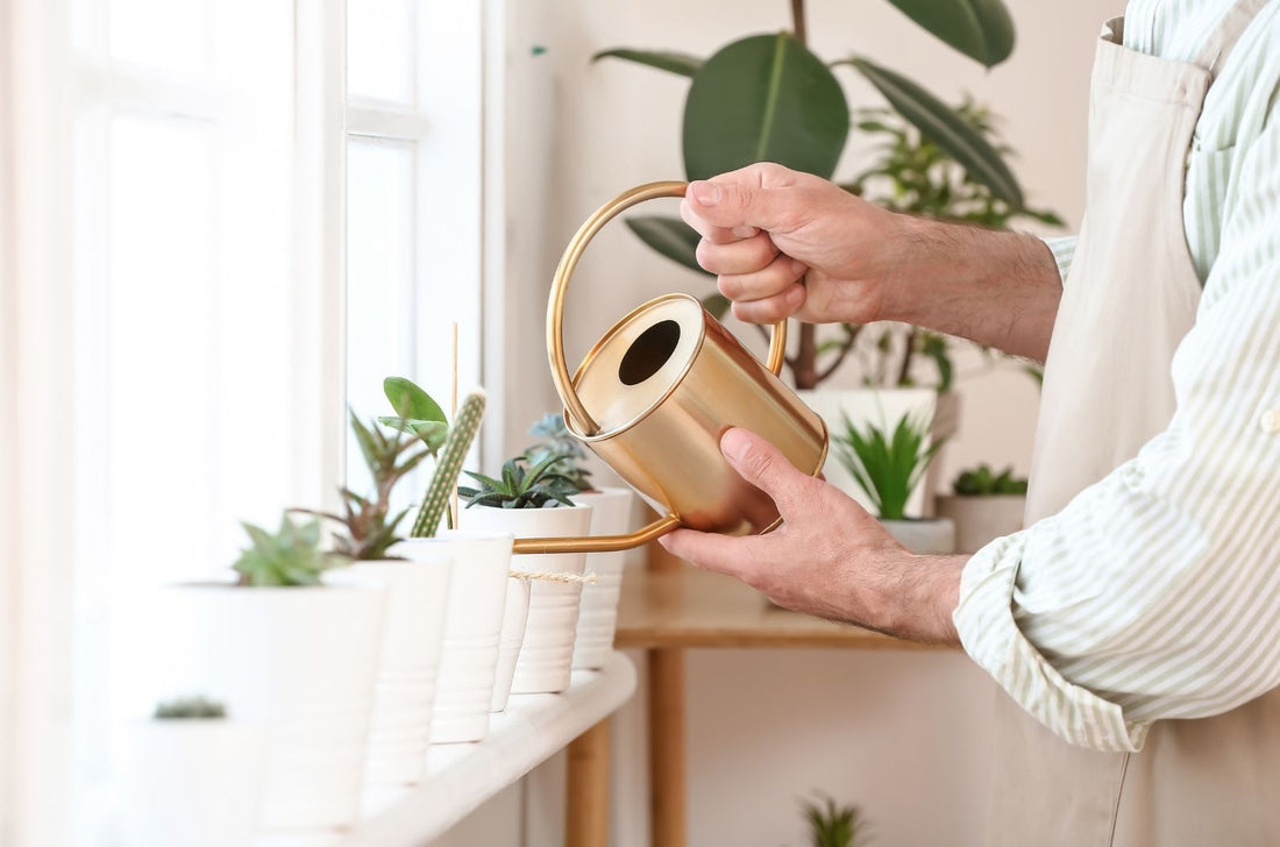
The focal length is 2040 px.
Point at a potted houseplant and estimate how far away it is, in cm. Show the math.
Location: (404, 606)
Opposite edges: (375, 422), (411, 783)
Span in the image = sqrt((411 - 375)^2 + (783 - 422)^2) = 363 px
Real span: about 19.6 cm
Depth = focal length * real span / span in the image = 2040 * 19.6 / 363 = 110.1 cm
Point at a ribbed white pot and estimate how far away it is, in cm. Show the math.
Location: (286, 683)
Opposite edges: (233, 586), (356, 817)
Span in the image = sqrt((356 - 233)^2 + (817 - 586)^2) = 262 px
Real span: about 12.6 cm
Depth = focal length * real span / span in the image = 2040 * 12.6 / 262 = 98.1 cm
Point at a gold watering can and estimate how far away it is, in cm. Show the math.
Location: (674, 405)
Opposite edges: (584, 222), (740, 533)
Span in the image = sqrt((740 - 584)^2 + (533 - 222)^2) = 348 px
Real span: about 21.1 cm
Depth = focal length * real span / span in the image = 2040 * 21.1 / 348 = 123.7 cm
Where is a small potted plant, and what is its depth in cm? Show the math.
Location: (469, 567)
Opposite edges: (420, 388), (482, 739)
Span in the image = sqrt((482 - 420)^2 + (739 - 388)^2) = 356 px
Real span: about 20.8 cm
Depth = focal length * real span / span in the image = 2040 * 20.8 / 356 = 119.2 cm
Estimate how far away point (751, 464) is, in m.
1.223
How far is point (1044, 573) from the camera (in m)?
1.152
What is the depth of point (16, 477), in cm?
101.0
